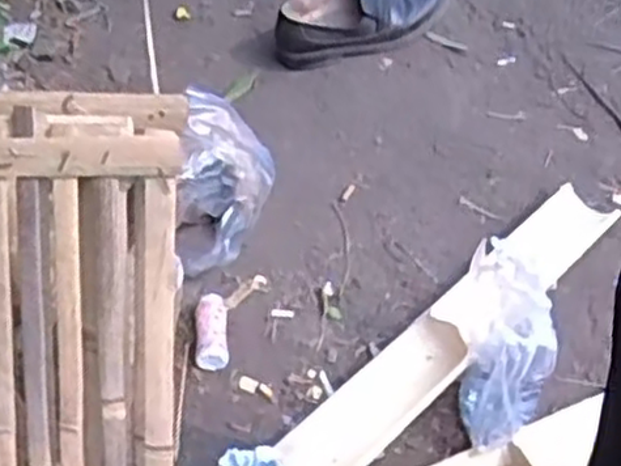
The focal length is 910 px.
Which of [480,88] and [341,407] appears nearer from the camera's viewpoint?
[341,407]

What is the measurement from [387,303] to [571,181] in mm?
292

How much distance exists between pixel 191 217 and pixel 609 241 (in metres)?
0.518

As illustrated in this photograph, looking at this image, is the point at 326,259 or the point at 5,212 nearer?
the point at 5,212

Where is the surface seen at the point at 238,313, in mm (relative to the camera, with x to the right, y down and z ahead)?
(-86, 96, 1083)

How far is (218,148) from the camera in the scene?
112.9 centimetres

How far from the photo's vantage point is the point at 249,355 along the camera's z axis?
1.030 metres

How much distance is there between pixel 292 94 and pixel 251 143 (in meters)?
0.169

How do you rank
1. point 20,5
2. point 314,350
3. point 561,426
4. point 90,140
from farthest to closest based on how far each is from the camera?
point 20,5
point 314,350
point 561,426
point 90,140

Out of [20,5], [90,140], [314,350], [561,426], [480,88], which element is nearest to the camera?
[90,140]

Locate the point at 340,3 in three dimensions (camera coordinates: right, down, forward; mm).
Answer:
(44, -335, 1320)

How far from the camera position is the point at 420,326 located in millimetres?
1014

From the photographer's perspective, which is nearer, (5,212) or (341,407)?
(5,212)

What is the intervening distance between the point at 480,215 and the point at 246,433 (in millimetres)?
413

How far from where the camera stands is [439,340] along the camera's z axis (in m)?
1.000

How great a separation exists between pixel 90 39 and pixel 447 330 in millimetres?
760

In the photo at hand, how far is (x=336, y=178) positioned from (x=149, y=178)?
543mm

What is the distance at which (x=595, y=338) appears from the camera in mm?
1019

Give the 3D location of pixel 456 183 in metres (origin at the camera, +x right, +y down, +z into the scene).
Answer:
(0.193, -0.064, 1.189)

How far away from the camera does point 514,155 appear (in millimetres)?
1204

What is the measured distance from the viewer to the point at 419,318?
101.8cm

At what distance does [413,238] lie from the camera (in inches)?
44.68

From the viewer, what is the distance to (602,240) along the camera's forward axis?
42.58 inches
